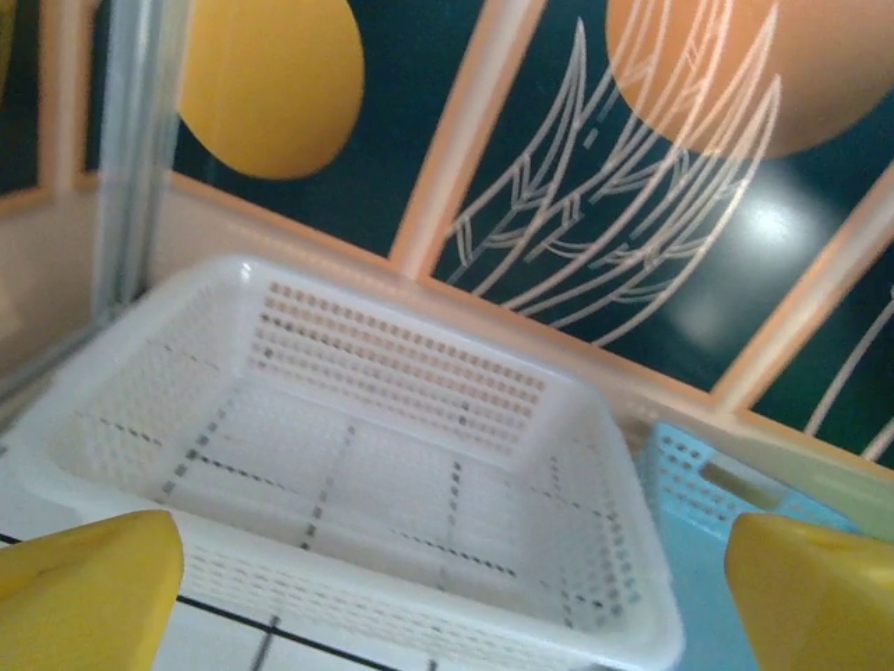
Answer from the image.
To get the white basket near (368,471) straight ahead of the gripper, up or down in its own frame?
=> down
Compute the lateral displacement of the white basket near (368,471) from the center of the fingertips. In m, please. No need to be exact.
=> left by 0.06 m
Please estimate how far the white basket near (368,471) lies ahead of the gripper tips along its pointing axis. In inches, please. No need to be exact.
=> 11 in
